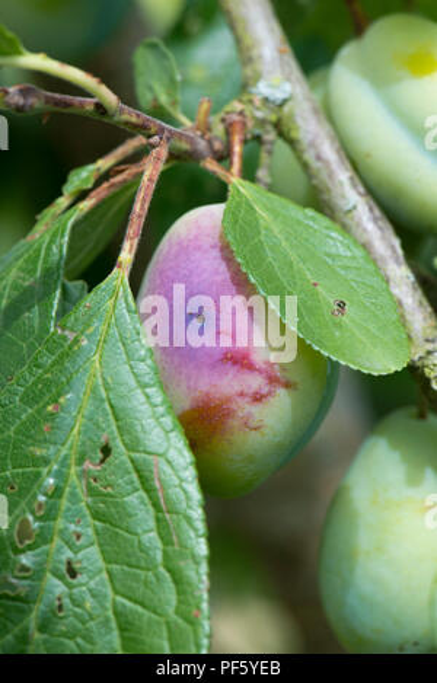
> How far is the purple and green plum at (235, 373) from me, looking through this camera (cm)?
21.3 centimetres.
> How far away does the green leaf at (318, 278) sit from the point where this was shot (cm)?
21.6 centimetres.
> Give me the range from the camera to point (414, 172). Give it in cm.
24.2 centimetres.
